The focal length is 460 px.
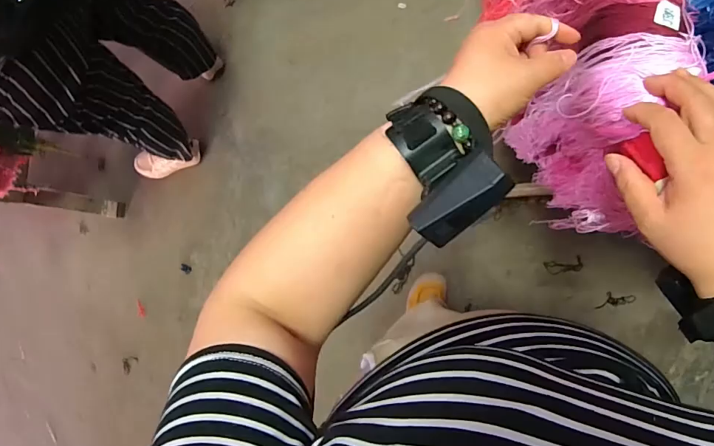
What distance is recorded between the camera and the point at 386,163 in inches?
11.97

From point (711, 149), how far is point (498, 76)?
155mm

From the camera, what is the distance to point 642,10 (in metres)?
0.27

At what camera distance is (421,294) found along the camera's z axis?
1296 millimetres

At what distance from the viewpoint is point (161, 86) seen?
1.43 metres

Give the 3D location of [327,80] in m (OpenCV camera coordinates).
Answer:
(-0.102, -0.433, 1.362)

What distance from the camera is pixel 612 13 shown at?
301 millimetres

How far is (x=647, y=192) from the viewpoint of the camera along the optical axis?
25.2 centimetres

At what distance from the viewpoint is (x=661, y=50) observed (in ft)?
0.86

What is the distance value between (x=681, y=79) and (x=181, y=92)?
1482mm

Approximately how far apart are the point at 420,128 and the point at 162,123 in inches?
37.58

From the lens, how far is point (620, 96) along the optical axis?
282 millimetres

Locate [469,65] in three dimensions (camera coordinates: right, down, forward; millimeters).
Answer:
(78, -113, 304)

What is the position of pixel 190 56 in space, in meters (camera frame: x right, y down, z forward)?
(-0.477, -0.434, 1.130)

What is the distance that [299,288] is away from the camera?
0.30 metres
